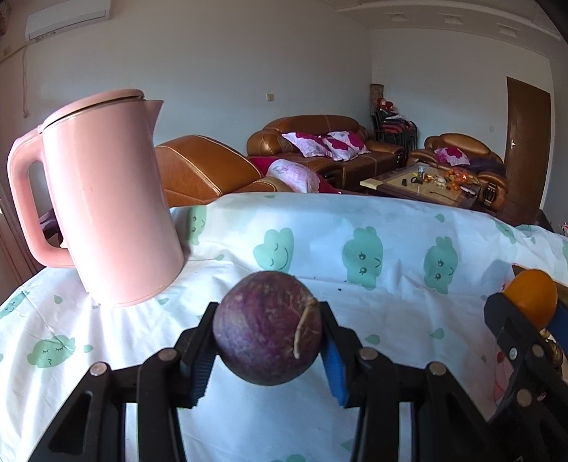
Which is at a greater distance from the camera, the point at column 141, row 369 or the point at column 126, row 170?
the point at column 126, row 170
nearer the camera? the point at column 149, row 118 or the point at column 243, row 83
the point at column 149, row 118
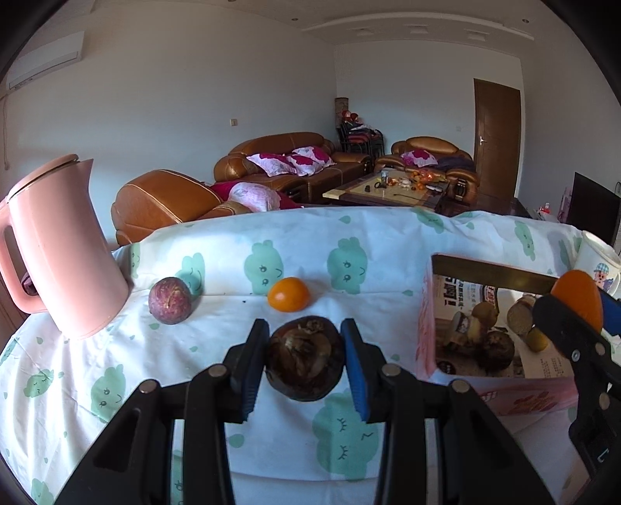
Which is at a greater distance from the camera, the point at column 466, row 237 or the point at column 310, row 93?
the point at column 310, row 93
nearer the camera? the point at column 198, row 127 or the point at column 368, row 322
the point at column 368, row 322
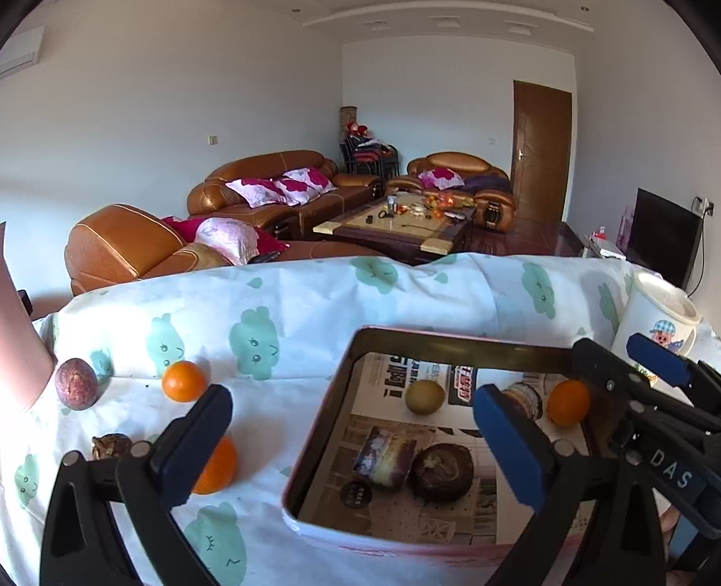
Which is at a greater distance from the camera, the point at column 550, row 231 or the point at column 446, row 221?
the point at column 550, row 231
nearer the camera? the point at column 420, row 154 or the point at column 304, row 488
the point at column 304, row 488
